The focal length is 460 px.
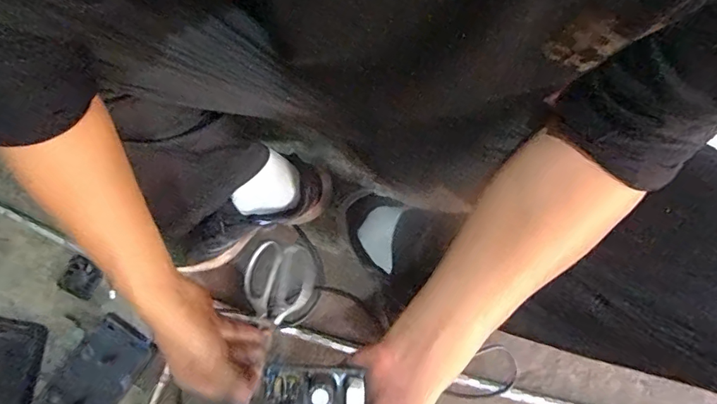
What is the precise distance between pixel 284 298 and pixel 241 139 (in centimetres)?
23.7

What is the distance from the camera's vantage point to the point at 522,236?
1.194 ft

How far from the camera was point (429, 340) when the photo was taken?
0.365 meters

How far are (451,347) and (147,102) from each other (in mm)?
345

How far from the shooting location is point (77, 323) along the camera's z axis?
62.6 centimetres

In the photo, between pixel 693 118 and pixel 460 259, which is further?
pixel 460 259

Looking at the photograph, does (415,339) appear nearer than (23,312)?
Yes

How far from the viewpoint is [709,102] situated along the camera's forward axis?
0.261 meters

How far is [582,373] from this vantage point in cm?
67.4

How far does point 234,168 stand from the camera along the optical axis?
0.525m

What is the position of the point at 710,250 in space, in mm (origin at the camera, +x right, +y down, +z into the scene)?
(261, 36, 368)

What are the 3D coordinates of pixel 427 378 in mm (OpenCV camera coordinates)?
(50, 132, 354)

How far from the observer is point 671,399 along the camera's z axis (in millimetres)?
672

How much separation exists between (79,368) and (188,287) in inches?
13.61

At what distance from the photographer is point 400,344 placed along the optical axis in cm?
36.9

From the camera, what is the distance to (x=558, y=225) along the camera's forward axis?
0.355 meters

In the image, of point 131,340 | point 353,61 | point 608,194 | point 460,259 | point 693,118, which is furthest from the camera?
point 131,340

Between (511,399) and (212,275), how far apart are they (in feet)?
1.473

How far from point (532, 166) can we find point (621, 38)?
14.1cm

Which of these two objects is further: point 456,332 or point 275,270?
point 275,270

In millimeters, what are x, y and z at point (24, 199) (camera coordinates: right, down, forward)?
(-494, -4, 644)

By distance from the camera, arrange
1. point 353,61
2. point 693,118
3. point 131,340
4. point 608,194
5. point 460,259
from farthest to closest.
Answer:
point 131,340, point 353,61, point 460,259, point 608,194, point 693,118

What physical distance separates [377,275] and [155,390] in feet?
1.128
